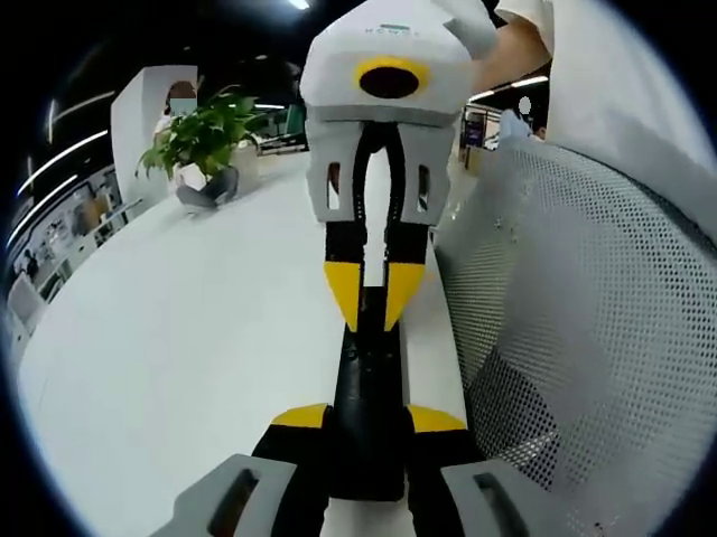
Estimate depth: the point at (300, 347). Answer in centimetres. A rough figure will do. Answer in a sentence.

The distance between the lens and the point at (300, 347) is 16 centimetres.

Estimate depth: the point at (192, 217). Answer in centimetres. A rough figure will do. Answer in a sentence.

The camera sees the point at (192, 217) at a depth of 42 centimetres.

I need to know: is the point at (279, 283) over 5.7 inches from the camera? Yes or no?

Yes.

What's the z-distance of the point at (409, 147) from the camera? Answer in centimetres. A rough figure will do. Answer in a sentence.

The camera sees the point at (409, 147) at a depth of 11 centimetres.

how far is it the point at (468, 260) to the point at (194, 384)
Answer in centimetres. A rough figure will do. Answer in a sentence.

distance from the point at (468, 260) to the point at (194, 384) is roughly 25 centimetres

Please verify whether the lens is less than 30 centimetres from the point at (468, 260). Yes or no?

Yes.

